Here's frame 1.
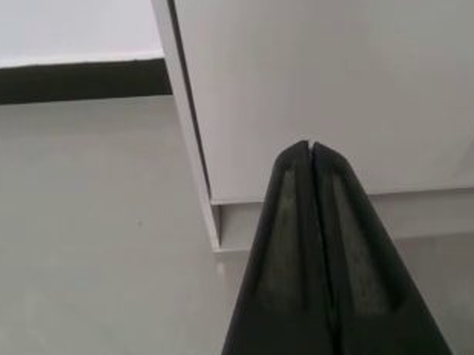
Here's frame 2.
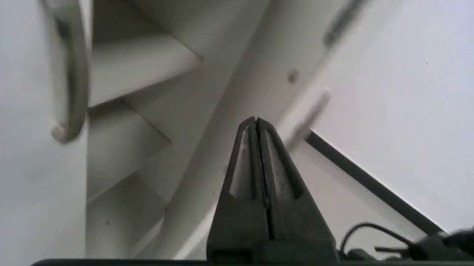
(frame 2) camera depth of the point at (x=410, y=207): 91.3 centimetres
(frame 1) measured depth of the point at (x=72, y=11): 52.4 centimetres
